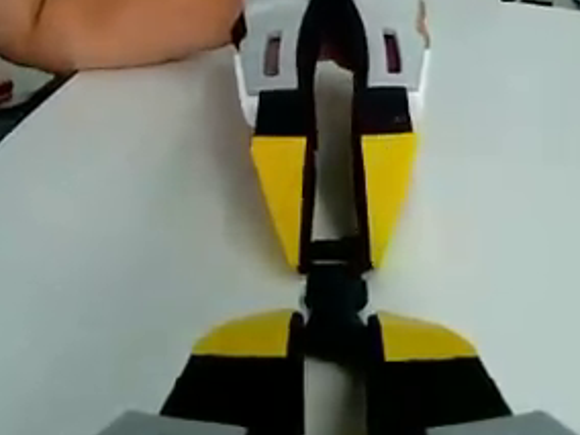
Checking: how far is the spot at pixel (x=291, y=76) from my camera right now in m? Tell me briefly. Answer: Maybe 0.167 metres.
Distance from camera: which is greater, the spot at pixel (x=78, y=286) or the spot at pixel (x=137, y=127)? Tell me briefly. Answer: Farther: the spot at pixel (x=137, y=127)
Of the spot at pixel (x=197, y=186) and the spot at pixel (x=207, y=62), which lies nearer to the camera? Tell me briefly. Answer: the spot at pixel (x=197, y=186)
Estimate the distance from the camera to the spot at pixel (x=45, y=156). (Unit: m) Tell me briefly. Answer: Close to 0.225 metres.
